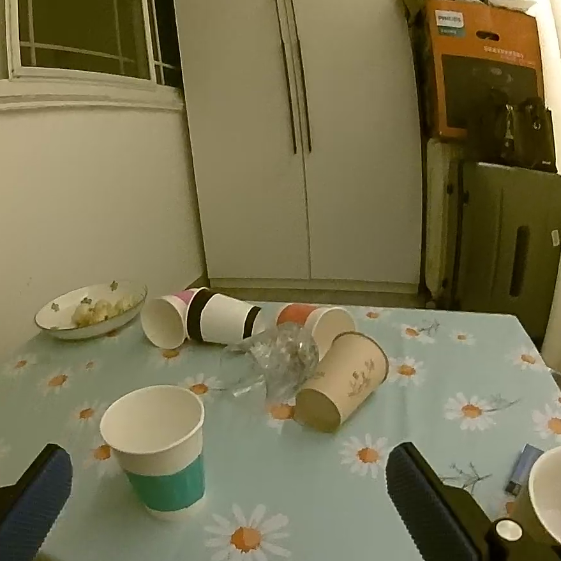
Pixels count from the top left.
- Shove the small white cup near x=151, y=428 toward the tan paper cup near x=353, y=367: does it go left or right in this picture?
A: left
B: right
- B
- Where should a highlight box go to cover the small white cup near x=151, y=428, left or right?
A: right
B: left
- B
